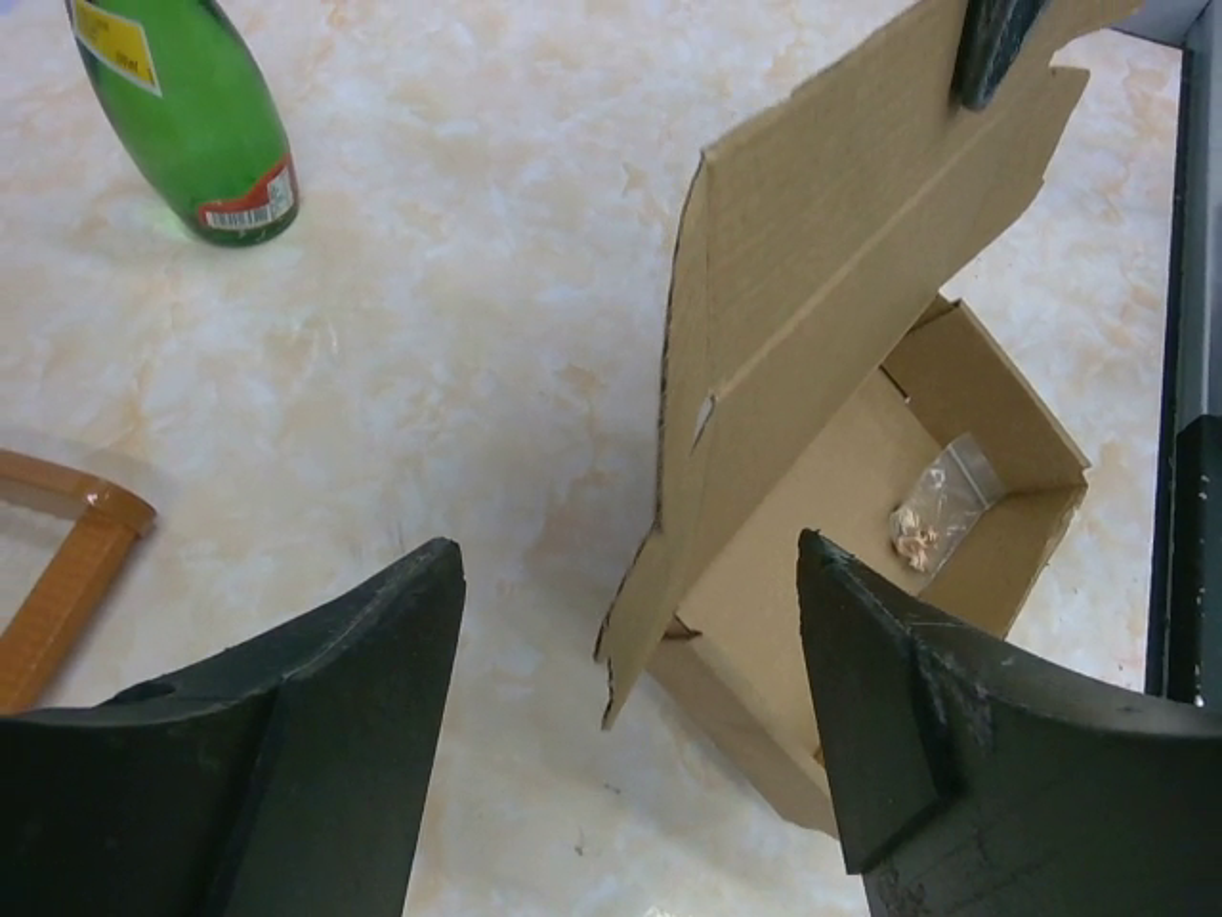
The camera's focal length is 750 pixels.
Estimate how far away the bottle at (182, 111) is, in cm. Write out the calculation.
Real span ≈ 6.6 cm
Opposite edges: (122, 142), (260, 73)
Span in the image = √((260 - 122)² + (142 - 73)²) = 154 px
Distance from the camera = focal length · real span / span in the image = 750 · 6.6 / 154 = 32.1 cm
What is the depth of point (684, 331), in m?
0.108
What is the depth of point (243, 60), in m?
0.326
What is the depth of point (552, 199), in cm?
41.2
